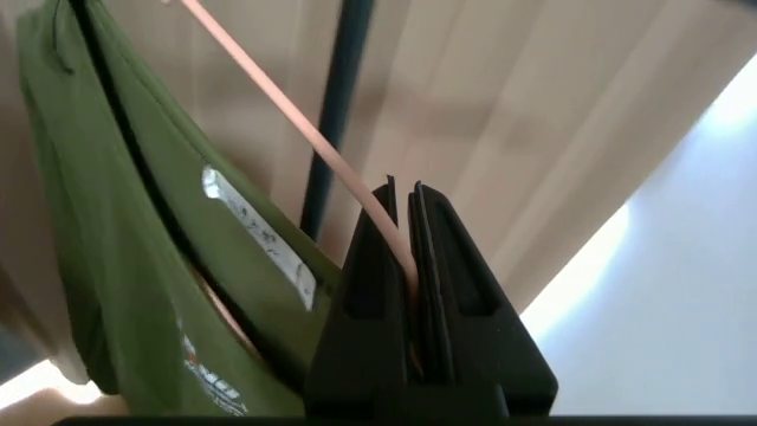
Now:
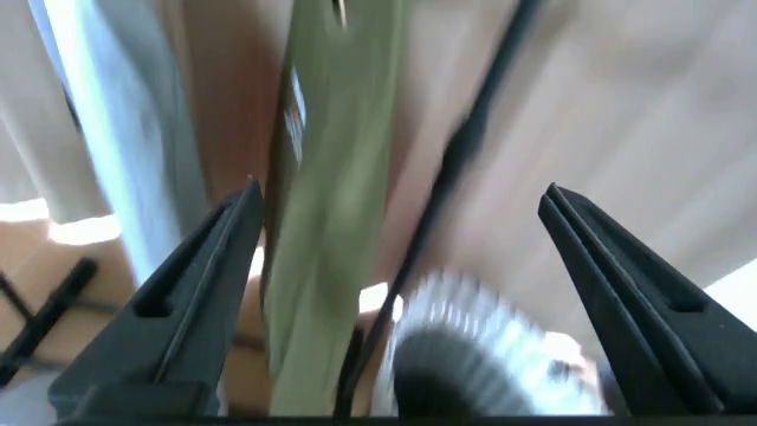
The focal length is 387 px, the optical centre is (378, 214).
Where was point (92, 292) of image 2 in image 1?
out of view
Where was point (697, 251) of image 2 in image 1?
[532, 258]
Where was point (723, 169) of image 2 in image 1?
[533, 195]
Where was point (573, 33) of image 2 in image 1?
[388, 111]
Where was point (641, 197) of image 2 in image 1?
[481, 225]
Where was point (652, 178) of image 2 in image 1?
[485, 209]
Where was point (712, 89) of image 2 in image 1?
[509, 136]
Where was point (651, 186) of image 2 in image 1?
[485, 216]
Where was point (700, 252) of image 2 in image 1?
[535, 258]
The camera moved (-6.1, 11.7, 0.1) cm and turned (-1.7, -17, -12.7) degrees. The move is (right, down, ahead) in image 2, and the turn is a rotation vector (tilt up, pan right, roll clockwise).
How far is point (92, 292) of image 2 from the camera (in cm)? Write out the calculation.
Same point in image 1: out of view, so can't triangulate
Depth: about 87.9 cm
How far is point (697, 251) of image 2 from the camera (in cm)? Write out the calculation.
Same point in image 1: (532, 258)
Lens distortion: small
Without the rotation = (532, 258) rotated by (1.7, 17, 12.7) degrees = (670, 306)
Disparity in y = 306 - 251 = 55 px
Pixels from centre = 306 - 214 = 92 px
Depth = (focal length * move down - pixels from centre * move ahead) / disparity = (387 * 11.7 - 92 * 0.1) / 55 = (4527.9 - 9.2) / 55 = 4518.7 / 55 = 82.2 cm
